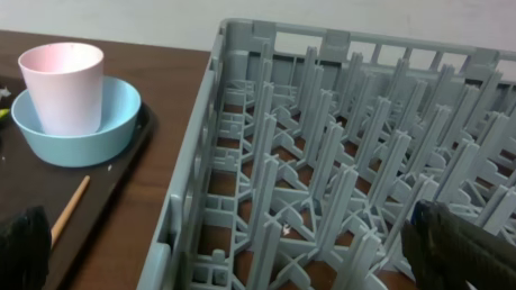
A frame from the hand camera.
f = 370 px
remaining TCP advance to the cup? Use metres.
0.220 meters
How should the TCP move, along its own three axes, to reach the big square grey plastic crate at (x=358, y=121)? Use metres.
0.156 meters right, 0.125 meters down, 0.303 meters forward
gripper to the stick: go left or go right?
left
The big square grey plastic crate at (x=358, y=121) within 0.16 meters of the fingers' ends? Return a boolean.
false
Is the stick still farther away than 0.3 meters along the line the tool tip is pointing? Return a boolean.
false
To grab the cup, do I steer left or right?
left
